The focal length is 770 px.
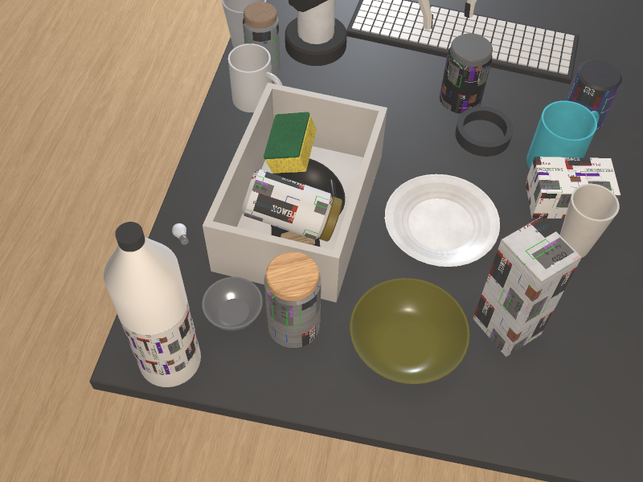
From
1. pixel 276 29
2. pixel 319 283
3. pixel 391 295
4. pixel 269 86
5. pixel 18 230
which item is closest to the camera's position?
pixel 319 283

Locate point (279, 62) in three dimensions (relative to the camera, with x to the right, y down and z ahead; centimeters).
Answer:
(-7.8, -32.9, 142.4)

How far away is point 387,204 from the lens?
49.12 inches

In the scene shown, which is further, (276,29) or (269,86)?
(276,29)

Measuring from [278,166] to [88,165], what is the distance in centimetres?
113.6

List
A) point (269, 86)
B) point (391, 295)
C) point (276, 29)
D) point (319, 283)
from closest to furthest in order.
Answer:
point (319, 283) < point (391, 295) < point (269, 86) < point (276, 29)

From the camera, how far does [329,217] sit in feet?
3.63

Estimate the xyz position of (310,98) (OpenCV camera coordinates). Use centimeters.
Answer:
(-1.7, -23.0, 124.6)

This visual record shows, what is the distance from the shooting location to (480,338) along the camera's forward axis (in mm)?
1133

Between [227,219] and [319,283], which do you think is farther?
[227,219]

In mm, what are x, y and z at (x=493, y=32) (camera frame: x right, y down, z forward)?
(334, -404, 1498)

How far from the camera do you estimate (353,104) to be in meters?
1.24

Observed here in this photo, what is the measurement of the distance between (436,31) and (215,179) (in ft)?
1.77

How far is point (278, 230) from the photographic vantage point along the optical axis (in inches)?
48.19

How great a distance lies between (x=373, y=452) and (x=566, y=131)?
815mm

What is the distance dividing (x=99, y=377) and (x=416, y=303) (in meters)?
0.47

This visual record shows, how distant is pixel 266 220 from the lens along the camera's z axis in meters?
1.11

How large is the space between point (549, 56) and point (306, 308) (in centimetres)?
76.1

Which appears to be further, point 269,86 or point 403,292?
point 269,86

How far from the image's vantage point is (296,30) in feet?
4.79

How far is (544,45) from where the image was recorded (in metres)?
1.48

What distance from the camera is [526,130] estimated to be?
137.1 centimetres

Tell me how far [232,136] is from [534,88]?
56.3 centimetres
